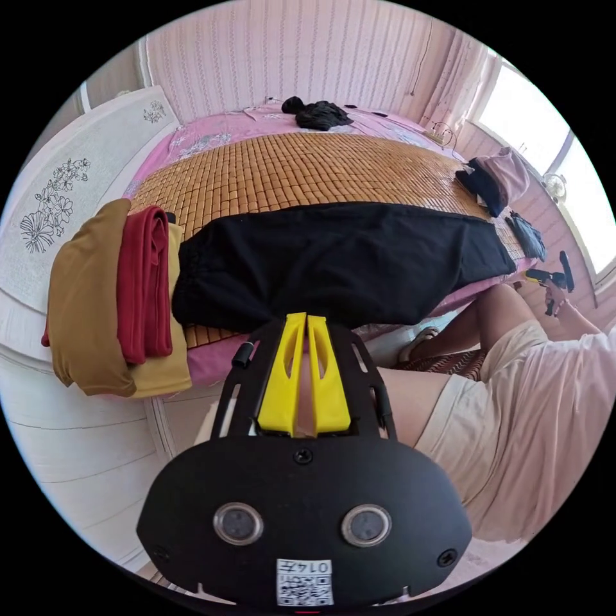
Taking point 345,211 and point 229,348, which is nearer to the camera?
point 229,348

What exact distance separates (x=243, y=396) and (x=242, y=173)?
60.2 cm

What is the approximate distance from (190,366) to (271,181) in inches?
18.97

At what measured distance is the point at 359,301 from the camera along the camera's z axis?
0.927ft

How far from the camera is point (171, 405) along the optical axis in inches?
25.71

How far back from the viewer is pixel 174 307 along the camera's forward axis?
0.243 m

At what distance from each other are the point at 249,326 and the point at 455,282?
0.430 meters

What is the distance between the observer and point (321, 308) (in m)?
0.284

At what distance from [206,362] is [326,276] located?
253 millimetres

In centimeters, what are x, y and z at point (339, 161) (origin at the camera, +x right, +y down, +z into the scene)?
(9.4, -50.3, 46.9)

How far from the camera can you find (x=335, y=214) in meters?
0.341

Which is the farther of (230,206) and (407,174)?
(407,174)

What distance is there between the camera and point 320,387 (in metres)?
0.074

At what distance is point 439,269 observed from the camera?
1.065 ft

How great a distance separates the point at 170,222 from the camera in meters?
0.260

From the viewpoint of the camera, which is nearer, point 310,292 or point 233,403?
point 233,403

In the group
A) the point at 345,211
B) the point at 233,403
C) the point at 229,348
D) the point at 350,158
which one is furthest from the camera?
the point at 350,158

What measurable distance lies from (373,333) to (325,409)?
277mm

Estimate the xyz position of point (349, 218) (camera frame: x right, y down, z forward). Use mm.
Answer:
(80, -200, 347)

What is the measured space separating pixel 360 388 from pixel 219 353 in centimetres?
27.3

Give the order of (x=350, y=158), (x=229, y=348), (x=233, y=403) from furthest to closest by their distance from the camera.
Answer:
1. (x=350, y=158)
2. (x=229, y=348)
3. (x=233, y=403)

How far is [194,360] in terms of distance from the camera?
0.885ft

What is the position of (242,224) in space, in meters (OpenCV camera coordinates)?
(-0.129, -0.168, 0.303)
